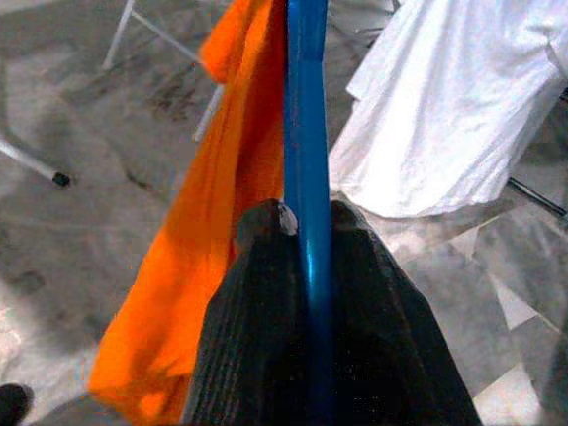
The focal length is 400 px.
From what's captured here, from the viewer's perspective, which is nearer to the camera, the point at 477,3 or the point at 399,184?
the point at 477,3

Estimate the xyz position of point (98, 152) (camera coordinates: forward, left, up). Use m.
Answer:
(0.965, 0.453, 0.148)

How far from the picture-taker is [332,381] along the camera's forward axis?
0.064 m

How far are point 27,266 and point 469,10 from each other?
3.020 ft

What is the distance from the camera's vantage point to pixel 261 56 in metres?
0.111

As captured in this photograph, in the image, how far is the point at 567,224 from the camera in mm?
1118

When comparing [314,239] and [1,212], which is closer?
[314,239]

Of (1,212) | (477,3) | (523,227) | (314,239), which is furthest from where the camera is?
(523,227)

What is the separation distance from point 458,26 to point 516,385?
0.708 metres

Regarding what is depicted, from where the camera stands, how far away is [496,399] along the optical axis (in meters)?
0.817

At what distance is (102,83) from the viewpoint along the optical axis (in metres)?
1.109

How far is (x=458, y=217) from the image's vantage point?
3.538ft

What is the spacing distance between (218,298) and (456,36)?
736mm

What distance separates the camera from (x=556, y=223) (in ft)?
3.728

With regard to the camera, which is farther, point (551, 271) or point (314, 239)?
point (551, 271)

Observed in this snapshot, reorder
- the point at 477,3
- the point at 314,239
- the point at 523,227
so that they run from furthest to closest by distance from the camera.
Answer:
the point at 523,227 > the point at 477,3 > the point at 314,239

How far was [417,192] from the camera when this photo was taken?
0.931 m

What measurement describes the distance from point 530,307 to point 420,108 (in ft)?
1.834

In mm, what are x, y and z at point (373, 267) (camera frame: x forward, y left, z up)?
(69, -15, -9)

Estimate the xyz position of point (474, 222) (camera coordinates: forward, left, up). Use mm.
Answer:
(1077, -503, -24)

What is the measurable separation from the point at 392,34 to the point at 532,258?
0.714 metres

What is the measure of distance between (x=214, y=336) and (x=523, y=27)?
815 mm

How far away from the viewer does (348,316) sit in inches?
2.45
